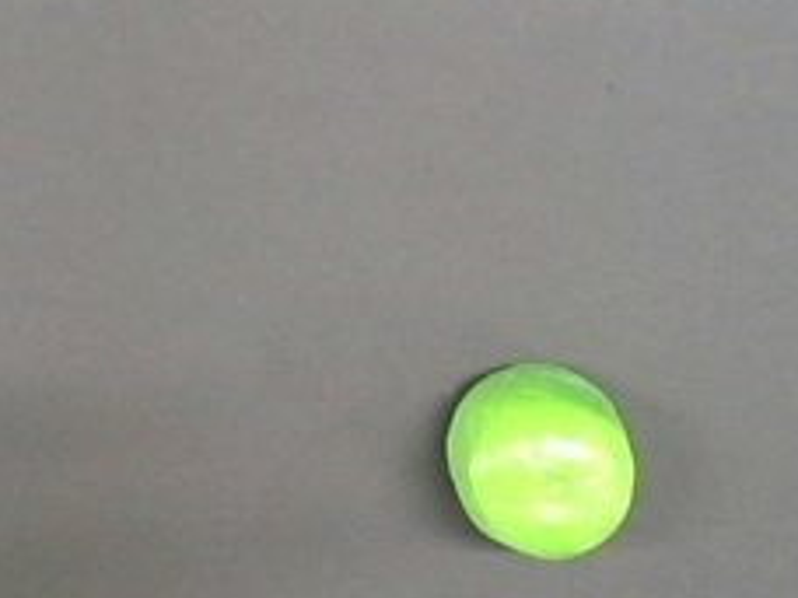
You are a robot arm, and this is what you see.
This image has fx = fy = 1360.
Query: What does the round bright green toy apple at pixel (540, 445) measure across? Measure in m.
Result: 0.071 metres
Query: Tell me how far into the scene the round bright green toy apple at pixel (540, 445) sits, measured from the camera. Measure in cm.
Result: 53.3 centimetres
